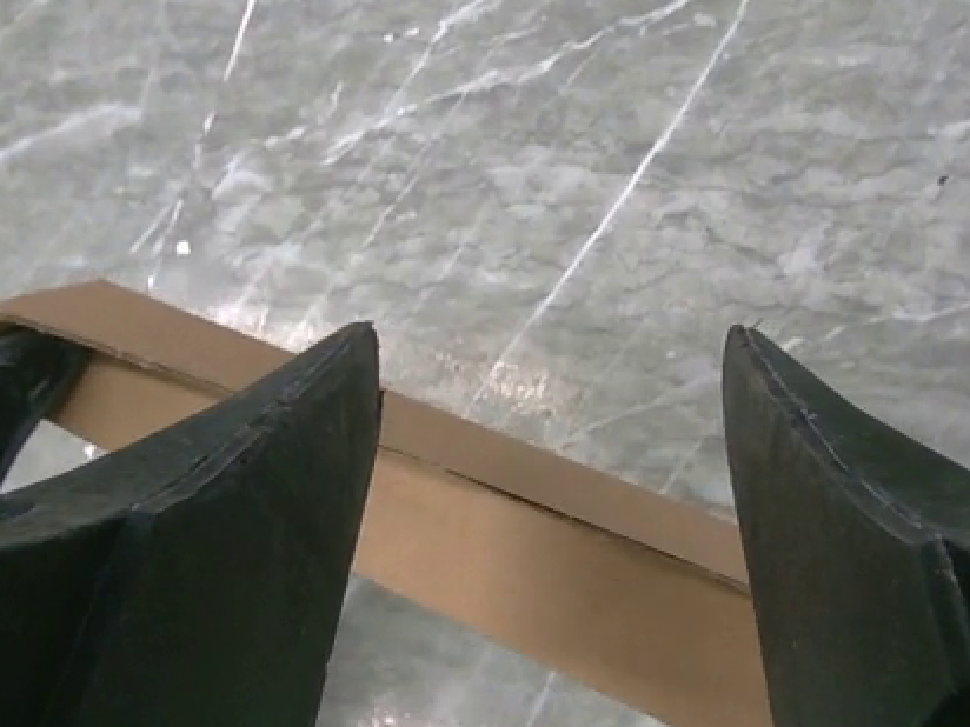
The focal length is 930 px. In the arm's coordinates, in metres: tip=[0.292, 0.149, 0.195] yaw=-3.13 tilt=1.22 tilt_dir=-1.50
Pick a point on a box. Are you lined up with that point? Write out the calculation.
Box: at (601, 579)
Going straight down, the gripper lands at: (661, 464)
Error right in the picture ~ 0.002 m
Error up in the picture ~ -0.035 m
Picture right, in the arm's axes = (cos(yaw), sin(yaw)) = (cos(-3.13), sin(-3.13)) = (-1.000, -0.012)
Picture up, in the arm's axes = (-sin(yaw), cos(yaw)) = (0.012, -1.000)
Move = error right * picture right + error up * picture up = 0.002 * (-1.000, -0.012) + (-0.035) * (0.012, -1.000) = (-0.002, 0.035) m
Goal = tip + move = (0.292, 0.149) + (-0.002, 0.035) = (0.290, 0.184) m
Length of the move = sqrt((-0.002)**2 + 0.035**2) = 0.035 m
Lined up (within 0.02 m)? 0.035 >= 0.02, so no
